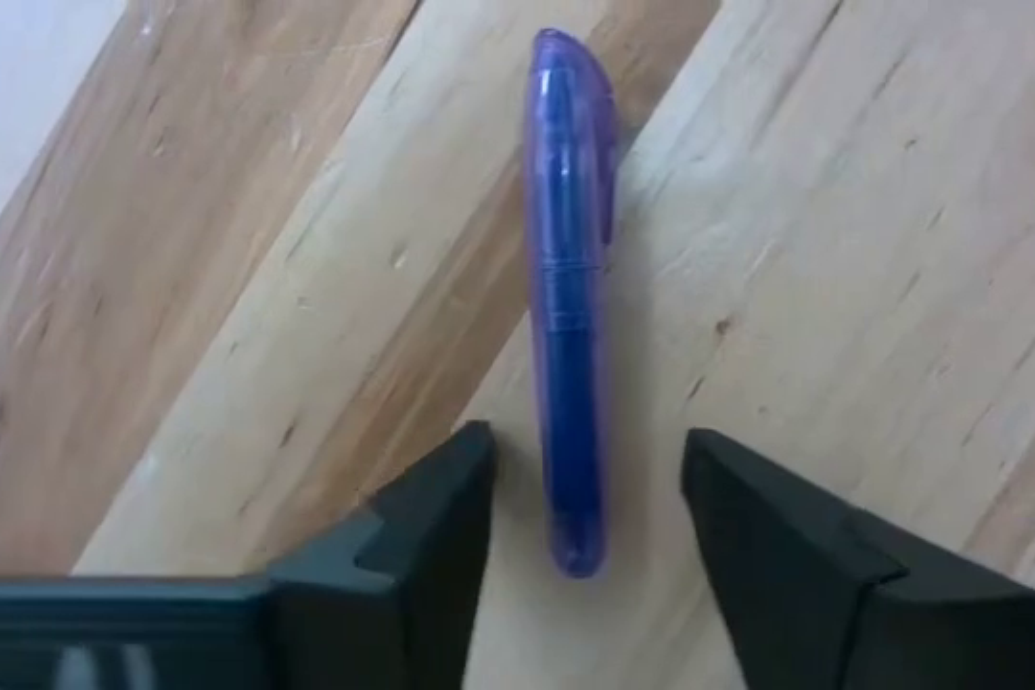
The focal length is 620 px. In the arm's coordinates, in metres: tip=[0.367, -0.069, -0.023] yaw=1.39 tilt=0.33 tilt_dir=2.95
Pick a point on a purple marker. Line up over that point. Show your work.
Purple marker: at (570, 288)
Going straight down, the gripper lands at: (603, 458)
Error right in the picture ≈ -0.007 m
Error up in the picture ≈ 0.027 m
Picture right, in the arm's axes = (cos(yaw), sin(yaw)) = (cos(1.39), sin(1.39)) = (0.180, 0.984)
Picture up, in the arm's axes = (-sin(yaw), cos(yaw)) = (-0.984, 0.180)
Move = error right × picture right + error up × picture up = -0.007 × (0.180, 0.984) + 0.027 × (-0.984, 0.180) = (-0.028, -0.002) m
Goal = tip + move = (0.367, -0.069) + (-0.028, -0.002) = (0.339, -0.071) m
Length of the move = √((-0.028)² + (-0.002)²) = 0.028 m
Lined up before moving (within 0.02 m)? 0.028 ≥ 0.02, so no
